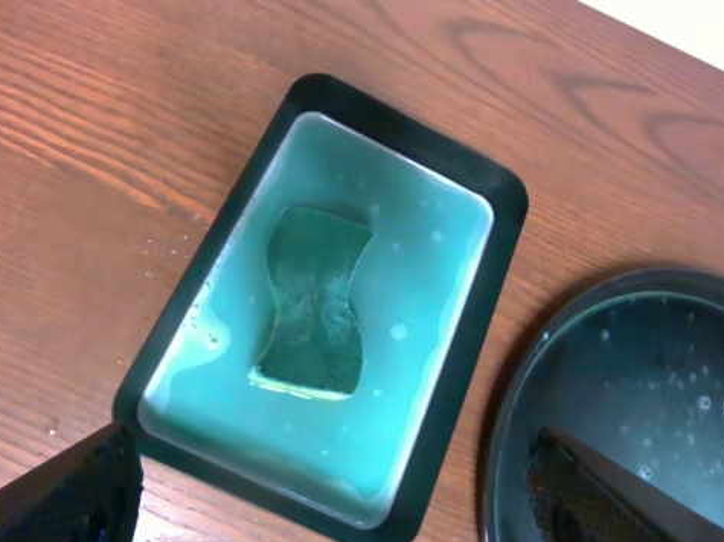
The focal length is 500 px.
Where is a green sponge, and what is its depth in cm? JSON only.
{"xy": [308, 367], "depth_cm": 29.9}
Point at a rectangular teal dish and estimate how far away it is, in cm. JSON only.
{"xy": [291, 395], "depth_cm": 32.1}
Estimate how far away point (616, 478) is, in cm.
7.1
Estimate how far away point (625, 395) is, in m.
0.371
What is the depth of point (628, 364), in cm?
37.7
